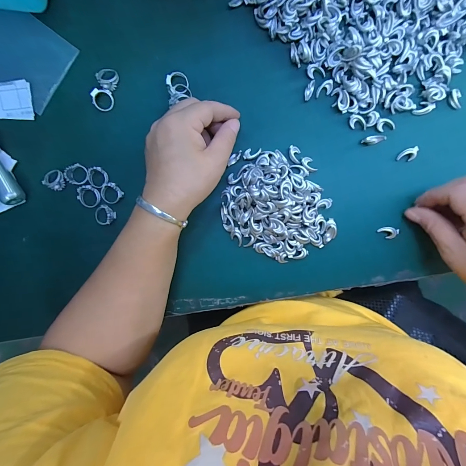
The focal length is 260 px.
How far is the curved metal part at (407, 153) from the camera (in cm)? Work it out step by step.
Endpoints: (395, 158), (418, 152)
True size ≈ 2.4 cm
Apparent size = √((418 - 395)² + (158 - 152)²) = 24 px
Distance = focal length × true size / apparent size = 260 × 2.4 / 24 = 26.0 cm
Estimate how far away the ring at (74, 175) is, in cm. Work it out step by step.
Endpoints: (63, 174), (88, 174)
True size ≈ 2.6 cm
Apparent size = 88 - 63 = 25 px
Distance = focal length × true size / apparent size = 260 × 2.6 / 25 = 27.0 cm
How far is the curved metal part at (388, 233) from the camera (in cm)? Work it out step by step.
Endpoints: (376, 232), (400, 232)
True size ≈ 2.4 cm
Apparent size = 400 - 376 = 24 px
Distance = focal length × true size / apparent size = 260 × 2.4 / 24 = 26.0 cm
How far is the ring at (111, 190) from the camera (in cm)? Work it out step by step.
Endpoints: (102, 185), (118, 201)
True size ≈ 2.4 cm
Apparent size = √((118 - 102)² + (201 - 185)²) = 23 px
Distance = focal length × true size / apparent size = 260 × 2.4 / 23 = 27.1 cm
